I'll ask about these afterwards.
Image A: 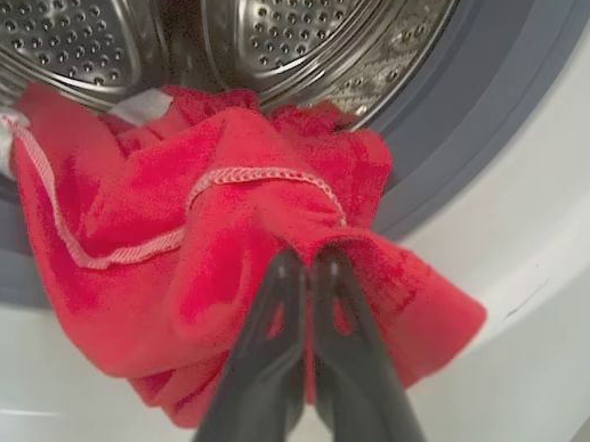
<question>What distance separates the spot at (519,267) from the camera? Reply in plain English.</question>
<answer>The z-distance from the camera to the spot at (519,267) is 282 mm.</answer>
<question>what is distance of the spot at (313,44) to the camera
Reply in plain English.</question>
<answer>The distance between the camera and the spot at (313,44) comes out to 549 mm.</answer>
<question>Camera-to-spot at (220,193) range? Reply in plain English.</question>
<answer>The distance from the camera to the spot at (220,193) is 154 mm.</answer>
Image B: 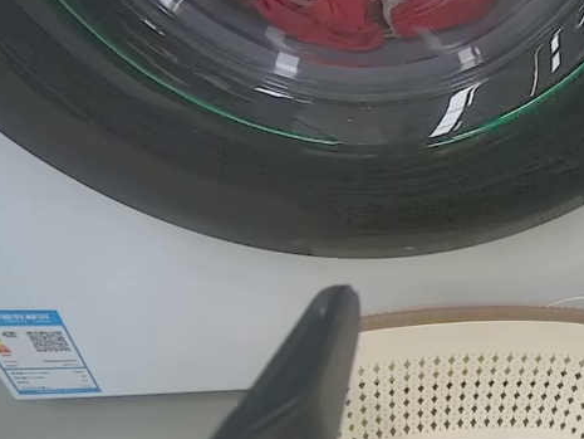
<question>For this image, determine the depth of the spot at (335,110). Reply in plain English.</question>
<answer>From where the picture was taken, the spot at (335,110) is about 382 mm away.</answer>
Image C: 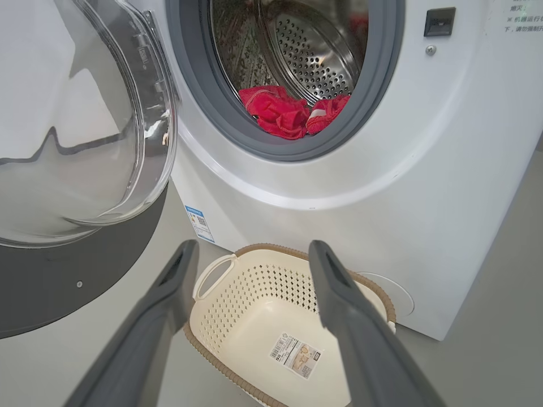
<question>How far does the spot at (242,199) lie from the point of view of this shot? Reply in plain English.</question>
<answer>The image puts the spot at (242,199) at a depth of 533 mm.</answer>
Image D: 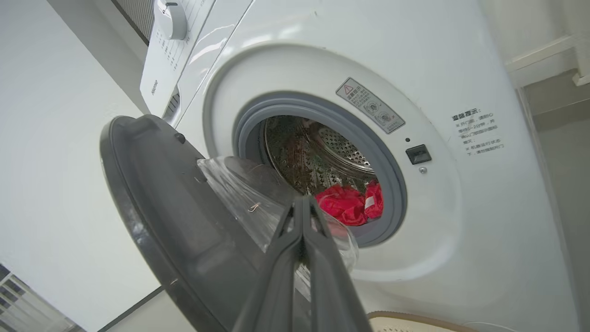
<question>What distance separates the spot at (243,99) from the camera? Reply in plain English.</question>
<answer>The spot at (243,99) has a depth from the camera of 350 mm.</answer>
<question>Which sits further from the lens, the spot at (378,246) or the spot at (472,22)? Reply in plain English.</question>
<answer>Measured from the camera, the farther of the spot at (472,22) and the spot at (378,246) is the spot at (378,246).</answer>
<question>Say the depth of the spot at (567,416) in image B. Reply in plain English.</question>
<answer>The depth at the spot at (567,416) in image B is 507 mm.</answer>
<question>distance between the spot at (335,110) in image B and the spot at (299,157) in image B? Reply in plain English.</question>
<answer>The straight-line distance between the spot at (335,110) in image B and the spot at (299,157) in image B is 36 mm.</answer>
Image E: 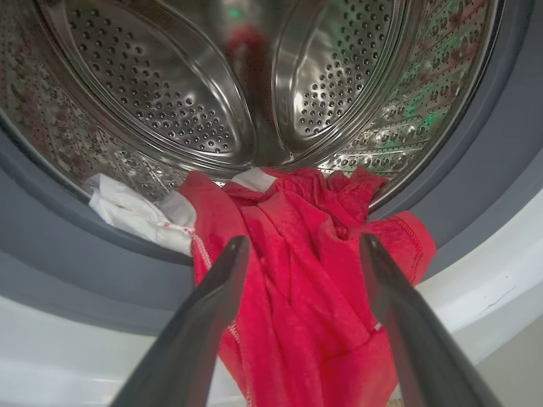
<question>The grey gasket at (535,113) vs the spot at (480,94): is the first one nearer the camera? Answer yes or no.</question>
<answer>yes</answer>
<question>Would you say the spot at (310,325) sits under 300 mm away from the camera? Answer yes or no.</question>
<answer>yes</answer>
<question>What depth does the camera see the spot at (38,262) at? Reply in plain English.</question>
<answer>The spot at (38,262) sits 155 mm from the camera.</answer>
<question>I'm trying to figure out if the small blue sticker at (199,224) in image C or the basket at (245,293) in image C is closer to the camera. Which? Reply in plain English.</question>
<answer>Checking the small blue sticker at (199,224) in image C against the basket at (245,293) in image C, the one with less depth is the basket.</answer>
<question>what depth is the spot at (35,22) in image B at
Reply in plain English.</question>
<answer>Looking through the camera, the spot at (35,22) in image B is about 355 mm away.</answer>
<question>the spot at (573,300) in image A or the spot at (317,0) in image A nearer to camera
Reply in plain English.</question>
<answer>Of the spot at (573,300) in image A and the spot at (317,0) in image A, the one in front from the camera's view is the spot at (573,300) in image A.</answer>
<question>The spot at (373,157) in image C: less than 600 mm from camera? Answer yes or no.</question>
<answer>yes</answer>
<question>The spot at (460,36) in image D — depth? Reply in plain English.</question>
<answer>The camera is separated from the spot at (460,36) in image D by 163 mm.</answer>
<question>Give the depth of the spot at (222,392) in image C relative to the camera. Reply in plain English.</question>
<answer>Along the camera's viewing axis, the spot at (222,392) in image C is 457 mm out.</answer>
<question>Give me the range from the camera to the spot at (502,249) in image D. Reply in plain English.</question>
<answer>The distance between the lens and the spot at (502,249) in image D is 255 mm.</answer>
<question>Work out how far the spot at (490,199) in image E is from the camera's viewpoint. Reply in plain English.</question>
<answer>The estimated depth of the spot at (490,199) in image E from the camera is 155 mm.</answer>
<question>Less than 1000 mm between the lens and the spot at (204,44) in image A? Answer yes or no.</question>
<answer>yes</answer>
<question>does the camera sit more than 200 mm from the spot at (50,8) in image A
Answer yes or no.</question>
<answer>yes</answer>
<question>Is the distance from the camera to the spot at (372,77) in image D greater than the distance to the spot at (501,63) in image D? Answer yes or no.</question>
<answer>yes</answer>
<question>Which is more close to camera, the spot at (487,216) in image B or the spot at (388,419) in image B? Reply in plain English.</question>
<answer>The nearer to the camera, of the spot at (487,216) in image B and the spot at (388,419) in image B, is the spot at (487,216) in image B.</answer>
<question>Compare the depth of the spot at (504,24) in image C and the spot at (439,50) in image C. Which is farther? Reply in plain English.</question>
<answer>Between the spot at (439,50) in image C and the spot at (504,24) in image C, the one that lies farther from the camera is the spot at (439,50) in image C.</answer>
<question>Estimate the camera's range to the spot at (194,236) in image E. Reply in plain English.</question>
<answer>The distance from the camera to the spot at (194,236) in image E is 211 mm.</answer>
